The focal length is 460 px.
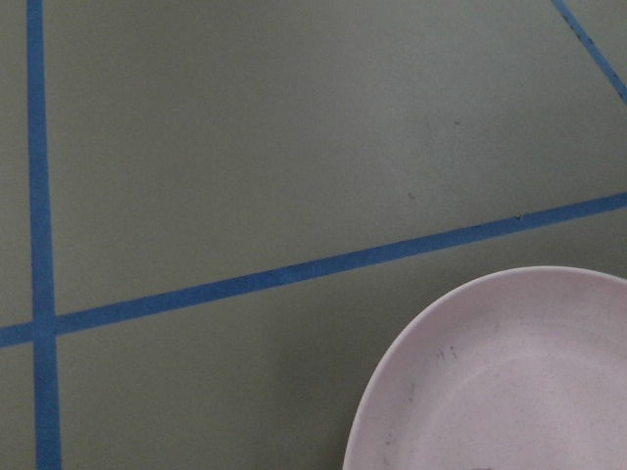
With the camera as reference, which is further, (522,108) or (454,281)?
(522,108)

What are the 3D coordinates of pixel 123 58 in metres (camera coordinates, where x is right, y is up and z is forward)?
(-0.125, 0.118, 0.300)

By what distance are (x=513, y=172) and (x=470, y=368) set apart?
5.42 inches

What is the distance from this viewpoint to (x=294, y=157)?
280 millimetres

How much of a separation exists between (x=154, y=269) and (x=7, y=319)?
0.234 feet

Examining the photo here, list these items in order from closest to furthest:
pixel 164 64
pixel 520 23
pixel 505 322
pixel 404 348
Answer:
pixel 404 348
pixel 505 322
pixel 164 64
pixel 520 23

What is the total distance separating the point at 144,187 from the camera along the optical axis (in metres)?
0.259

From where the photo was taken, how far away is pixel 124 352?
0.720ft

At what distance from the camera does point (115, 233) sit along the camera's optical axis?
9.66 inches

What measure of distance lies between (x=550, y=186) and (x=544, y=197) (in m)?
0.010

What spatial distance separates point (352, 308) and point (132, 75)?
0.671 ft

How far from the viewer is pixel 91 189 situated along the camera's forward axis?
25.5cm

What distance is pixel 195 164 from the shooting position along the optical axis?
0.270 m

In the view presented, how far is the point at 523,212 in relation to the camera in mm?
282

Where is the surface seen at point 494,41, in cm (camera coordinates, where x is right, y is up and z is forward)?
(13.8, 15.0, 34.8)

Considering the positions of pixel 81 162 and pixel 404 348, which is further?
pixel 81 162

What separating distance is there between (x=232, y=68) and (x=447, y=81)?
0.150m

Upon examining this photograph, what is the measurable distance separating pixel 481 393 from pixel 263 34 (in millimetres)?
269

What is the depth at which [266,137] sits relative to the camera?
0.934 ft

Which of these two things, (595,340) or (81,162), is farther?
(81,162)

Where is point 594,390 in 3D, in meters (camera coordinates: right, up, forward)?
(0.141, -0.077, 0.228)

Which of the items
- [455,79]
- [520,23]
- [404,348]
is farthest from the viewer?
[520,23]

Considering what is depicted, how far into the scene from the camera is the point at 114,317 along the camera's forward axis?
22.6 cm
